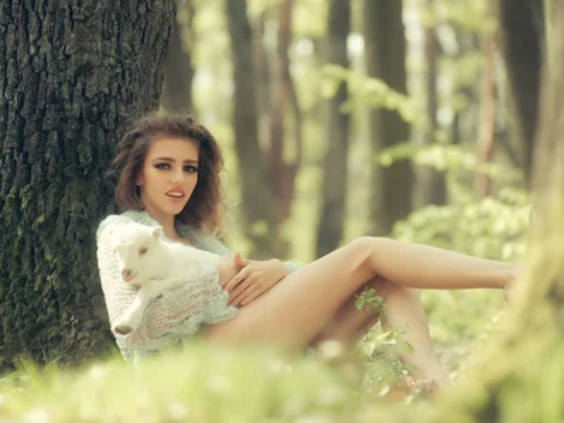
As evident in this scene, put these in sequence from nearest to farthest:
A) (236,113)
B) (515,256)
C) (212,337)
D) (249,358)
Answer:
1. (249,358)
2. (212,337)
3. (515,256)
4. (236,113)

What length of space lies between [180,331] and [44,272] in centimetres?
85

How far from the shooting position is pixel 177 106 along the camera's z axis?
1003 centimetres

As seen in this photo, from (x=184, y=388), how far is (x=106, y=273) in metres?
1.83

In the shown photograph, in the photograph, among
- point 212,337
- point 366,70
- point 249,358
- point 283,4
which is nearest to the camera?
point 249,358

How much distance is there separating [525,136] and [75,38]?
465 cm

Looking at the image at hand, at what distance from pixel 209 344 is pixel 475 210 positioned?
3934 millimetres

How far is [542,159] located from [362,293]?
6.20 feet

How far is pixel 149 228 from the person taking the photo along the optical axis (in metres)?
4.11

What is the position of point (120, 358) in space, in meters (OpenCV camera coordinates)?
(-0.78, 0.71, 4.44)

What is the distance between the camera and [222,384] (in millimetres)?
2539

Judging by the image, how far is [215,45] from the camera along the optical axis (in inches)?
810

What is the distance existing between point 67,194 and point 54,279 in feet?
1.43

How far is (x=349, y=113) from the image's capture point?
13.6 metres

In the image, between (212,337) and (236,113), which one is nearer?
(212,337)

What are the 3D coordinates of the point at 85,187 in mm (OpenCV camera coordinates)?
(-1021, -126, 4773)

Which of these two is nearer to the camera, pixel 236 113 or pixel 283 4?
pixel 236 113

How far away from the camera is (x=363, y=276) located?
14.8 ft

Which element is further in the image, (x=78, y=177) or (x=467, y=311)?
(x=467, y=311)

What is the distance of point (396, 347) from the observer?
4.33 m

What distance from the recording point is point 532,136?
8.06 m

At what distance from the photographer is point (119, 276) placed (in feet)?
13.8

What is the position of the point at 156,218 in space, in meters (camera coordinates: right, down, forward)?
(-0.68, 0.04, 4.98)
